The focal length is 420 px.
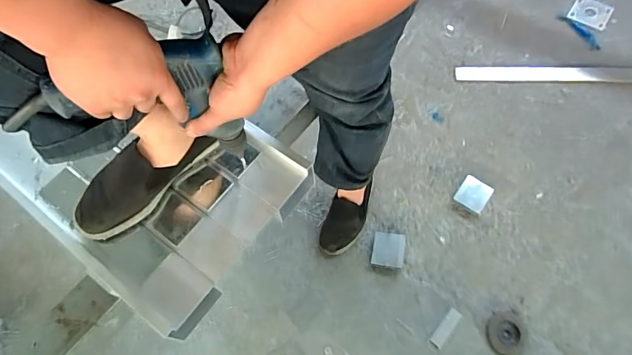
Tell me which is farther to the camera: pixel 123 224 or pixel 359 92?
pixel 359 92

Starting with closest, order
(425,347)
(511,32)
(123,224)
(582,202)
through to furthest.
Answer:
(123,224), (425,347), (582,202), (511,32)

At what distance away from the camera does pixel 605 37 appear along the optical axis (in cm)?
144.0

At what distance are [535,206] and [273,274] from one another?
759 mm

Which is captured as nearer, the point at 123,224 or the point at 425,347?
the point at 123,224

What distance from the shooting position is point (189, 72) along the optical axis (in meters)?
0.447

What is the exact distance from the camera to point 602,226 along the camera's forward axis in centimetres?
115.4

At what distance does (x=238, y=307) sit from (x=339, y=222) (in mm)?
351

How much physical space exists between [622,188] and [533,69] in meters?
0.497

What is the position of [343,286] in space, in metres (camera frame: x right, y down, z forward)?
(0.074, 0.288, 1.108)

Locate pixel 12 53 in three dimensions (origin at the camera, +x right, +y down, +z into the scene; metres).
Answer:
(-0.269, -0.110, 0.373)

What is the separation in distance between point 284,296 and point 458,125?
746 mm

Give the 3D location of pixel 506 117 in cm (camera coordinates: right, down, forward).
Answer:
(61.2, -19.2, 134.8)

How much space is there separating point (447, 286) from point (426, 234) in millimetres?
143

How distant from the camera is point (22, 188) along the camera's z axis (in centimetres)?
68.8

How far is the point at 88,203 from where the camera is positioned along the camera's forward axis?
24.50 inches

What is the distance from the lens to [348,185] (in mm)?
1102

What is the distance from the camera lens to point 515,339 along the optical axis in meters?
1.029

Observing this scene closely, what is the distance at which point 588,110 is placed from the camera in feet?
4.314

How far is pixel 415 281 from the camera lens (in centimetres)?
111.5

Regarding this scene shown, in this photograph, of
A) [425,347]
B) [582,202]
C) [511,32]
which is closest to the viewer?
[425,347]

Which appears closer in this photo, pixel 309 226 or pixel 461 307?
pixel 461 307

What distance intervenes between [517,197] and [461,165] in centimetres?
17.7
